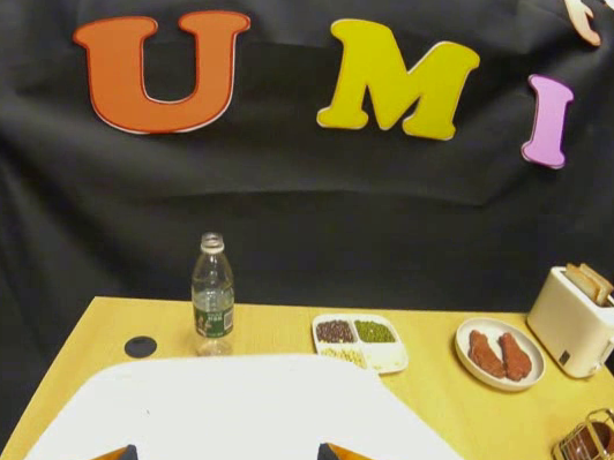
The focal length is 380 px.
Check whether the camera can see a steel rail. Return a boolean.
False

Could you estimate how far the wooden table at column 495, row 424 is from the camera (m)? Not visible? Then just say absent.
0.460 m

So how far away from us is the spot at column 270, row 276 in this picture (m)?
0.872 m

